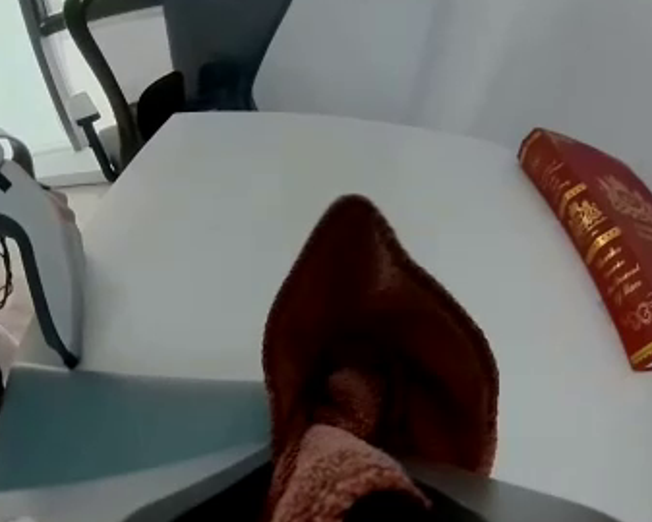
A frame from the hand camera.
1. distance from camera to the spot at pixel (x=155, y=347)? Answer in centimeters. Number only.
14.3
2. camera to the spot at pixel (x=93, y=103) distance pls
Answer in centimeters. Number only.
72.8
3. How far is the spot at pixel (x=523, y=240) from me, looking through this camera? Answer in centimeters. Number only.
23.6
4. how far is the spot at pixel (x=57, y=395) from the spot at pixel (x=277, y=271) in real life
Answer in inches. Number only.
5.9
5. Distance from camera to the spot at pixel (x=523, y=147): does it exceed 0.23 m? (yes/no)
yes
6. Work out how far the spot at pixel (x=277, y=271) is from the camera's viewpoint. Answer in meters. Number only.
0.187
